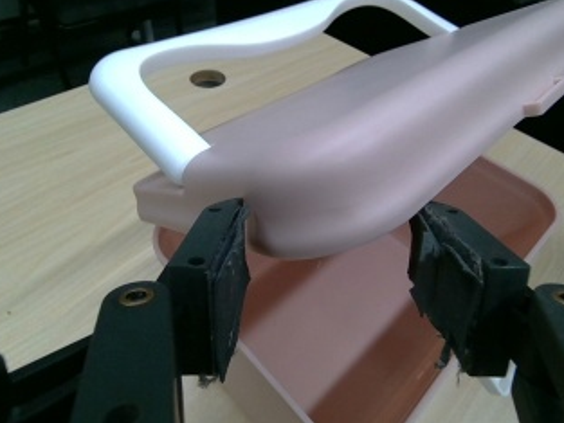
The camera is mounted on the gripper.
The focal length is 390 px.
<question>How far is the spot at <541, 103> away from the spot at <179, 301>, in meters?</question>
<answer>About 0.169 meters</answer>
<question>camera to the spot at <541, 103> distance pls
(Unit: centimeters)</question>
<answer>About 16.1 centimeters</answer>
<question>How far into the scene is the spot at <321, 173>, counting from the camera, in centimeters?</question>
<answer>About 9.4 centimeters</answer>
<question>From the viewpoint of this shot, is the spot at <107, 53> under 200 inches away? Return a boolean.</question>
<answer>True</answer>
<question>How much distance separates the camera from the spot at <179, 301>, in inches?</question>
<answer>About 2.8 inches</answer>
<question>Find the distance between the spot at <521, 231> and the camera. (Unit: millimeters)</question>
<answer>About 273 millimeters</answer>
